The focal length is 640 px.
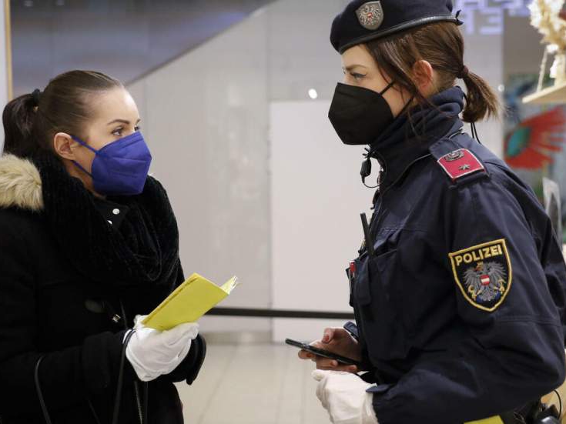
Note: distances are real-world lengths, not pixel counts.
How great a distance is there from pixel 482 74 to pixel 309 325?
1.81 meters

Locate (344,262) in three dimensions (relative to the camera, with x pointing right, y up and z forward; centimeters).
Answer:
(37, -31, 387)

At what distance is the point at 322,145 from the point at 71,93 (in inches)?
93.7

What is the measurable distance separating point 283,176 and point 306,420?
1.44 meters

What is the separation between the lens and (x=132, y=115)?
1702mm

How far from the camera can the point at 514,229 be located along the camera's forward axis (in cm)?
105

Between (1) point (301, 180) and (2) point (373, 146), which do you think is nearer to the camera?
(2) point (373, 146)

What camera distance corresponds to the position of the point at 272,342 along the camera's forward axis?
4000mm

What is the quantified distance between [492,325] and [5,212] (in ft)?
3.67

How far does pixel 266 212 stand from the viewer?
397cm

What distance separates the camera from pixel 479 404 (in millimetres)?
1039

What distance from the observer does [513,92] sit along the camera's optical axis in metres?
3.73

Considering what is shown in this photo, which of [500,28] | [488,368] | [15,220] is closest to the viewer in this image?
[488,368]

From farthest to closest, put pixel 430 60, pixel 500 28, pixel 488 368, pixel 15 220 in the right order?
pixel 500 28 → pixel 15 220 → pixel 430 60 → pixel 488 368

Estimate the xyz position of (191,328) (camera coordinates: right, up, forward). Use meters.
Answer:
(-0.21, -0.27, 1.47)

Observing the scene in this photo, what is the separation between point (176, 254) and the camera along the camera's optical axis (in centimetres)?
177

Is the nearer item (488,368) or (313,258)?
(488,368)

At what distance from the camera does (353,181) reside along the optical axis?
385cm

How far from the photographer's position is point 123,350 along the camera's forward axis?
145cm

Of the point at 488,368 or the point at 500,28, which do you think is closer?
the point at 488,368

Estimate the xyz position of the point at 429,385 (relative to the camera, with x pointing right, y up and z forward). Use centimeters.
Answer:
(24, -29, 106)

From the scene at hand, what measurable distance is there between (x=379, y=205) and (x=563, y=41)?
6.07 ft

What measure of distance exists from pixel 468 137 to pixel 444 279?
0.29m
